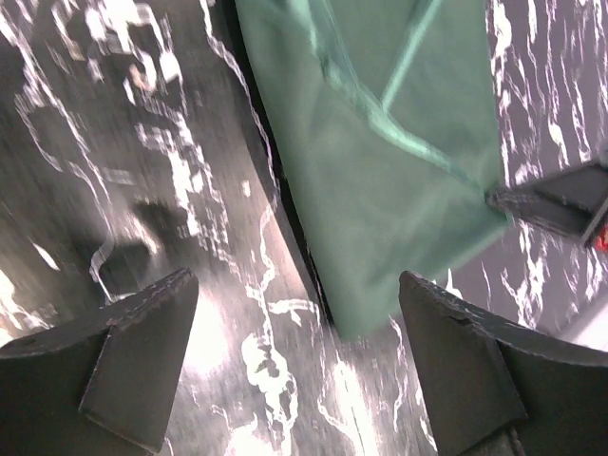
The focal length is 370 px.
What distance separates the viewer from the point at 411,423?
0.317 m

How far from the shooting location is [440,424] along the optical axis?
108mm

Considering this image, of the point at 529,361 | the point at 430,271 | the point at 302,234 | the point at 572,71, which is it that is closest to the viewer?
the point at 529,361

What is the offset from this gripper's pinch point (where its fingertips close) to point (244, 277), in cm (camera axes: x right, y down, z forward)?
(-3.4, 0.8, 7.0)

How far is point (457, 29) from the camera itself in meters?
0.293

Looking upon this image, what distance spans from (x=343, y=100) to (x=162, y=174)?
0.123m

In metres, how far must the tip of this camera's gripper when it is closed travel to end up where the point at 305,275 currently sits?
0.094

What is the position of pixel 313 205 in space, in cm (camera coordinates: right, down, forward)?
(0.5, -1.6, 23.5)

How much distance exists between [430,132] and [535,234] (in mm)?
199

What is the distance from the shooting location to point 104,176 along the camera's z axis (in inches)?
6.92

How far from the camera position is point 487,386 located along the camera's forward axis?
0.268 feet

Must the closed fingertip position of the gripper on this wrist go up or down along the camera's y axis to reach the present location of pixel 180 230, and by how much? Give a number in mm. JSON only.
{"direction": "up", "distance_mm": 20}

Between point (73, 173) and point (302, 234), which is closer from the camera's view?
point (73, 173)

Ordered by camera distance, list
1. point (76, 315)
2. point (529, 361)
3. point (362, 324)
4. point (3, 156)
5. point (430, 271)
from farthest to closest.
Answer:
point (430, 271)
point (362, 324)
point (76, 315)
point (3, 156)
point (529, 361)

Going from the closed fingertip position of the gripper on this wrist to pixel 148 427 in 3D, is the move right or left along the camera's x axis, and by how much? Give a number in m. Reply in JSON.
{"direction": "left", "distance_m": 0.042}

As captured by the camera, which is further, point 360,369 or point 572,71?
point 572,71

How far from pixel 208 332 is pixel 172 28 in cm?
16.2

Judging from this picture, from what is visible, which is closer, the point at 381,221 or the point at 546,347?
the point at 546,347

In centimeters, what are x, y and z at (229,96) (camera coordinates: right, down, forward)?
(-4.2, -7.5, 20.4)

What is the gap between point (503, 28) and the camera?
0.330m

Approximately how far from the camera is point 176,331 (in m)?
0.123

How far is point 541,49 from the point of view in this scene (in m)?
0.367

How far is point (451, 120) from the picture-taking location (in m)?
0.301

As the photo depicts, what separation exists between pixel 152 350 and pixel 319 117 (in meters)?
0.171

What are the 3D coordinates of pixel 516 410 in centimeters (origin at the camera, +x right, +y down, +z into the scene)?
(4.1, 3.5, 7.1)

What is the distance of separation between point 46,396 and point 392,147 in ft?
0.822

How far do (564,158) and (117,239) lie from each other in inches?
18.01
